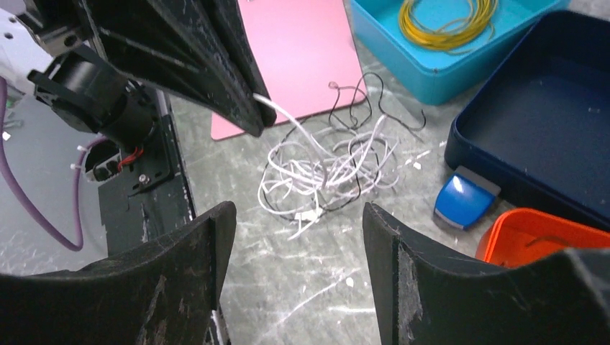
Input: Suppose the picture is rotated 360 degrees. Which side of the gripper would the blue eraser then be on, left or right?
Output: right
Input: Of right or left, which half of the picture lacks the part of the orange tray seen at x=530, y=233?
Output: left
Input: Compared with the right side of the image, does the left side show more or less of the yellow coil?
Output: less
